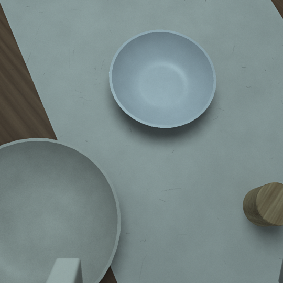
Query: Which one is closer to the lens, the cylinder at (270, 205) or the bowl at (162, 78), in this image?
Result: cylinder
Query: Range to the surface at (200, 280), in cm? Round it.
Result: 34
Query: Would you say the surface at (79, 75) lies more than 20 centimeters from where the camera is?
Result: Yep
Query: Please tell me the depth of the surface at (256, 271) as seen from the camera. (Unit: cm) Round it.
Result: 35
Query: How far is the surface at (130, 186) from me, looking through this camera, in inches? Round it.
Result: 14
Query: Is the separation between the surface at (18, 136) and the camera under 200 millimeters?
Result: Nope
